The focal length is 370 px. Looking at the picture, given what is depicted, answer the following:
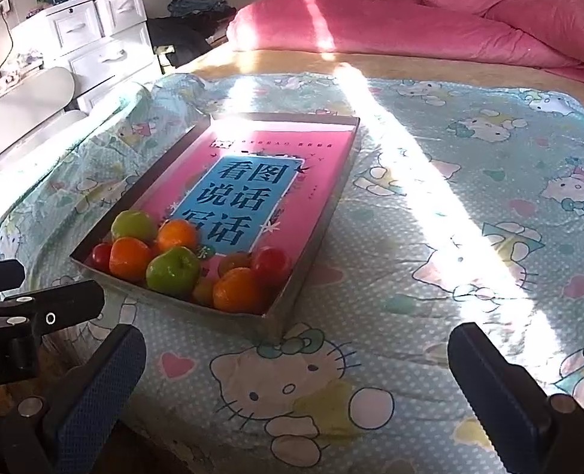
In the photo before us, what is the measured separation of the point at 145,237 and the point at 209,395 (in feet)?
0.568

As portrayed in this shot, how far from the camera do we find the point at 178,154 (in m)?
0.461

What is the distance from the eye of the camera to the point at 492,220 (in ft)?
1.073

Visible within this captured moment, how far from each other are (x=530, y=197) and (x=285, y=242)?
0.885 feet

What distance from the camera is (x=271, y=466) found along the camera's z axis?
0.746 feet

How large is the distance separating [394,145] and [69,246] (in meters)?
0.421

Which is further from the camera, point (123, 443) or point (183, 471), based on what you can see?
point (183, 471)

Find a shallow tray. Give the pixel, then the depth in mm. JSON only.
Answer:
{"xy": [303, 275], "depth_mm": 303}

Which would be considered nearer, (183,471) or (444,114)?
(183,471)

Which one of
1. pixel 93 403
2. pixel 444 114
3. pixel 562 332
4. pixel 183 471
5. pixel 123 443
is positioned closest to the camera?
pixel 93 403

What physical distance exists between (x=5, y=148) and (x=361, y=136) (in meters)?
1.205

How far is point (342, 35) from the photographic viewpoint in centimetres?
81.0

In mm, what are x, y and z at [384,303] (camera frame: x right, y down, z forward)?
(73, 53, 282)

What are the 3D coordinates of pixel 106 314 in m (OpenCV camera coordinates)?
(-0.176, 0.075, 0.314)

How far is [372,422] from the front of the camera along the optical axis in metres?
0.211

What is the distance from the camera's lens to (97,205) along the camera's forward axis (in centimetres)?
42.1

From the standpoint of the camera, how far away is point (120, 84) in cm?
142.8

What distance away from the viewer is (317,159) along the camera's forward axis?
0.431 meters
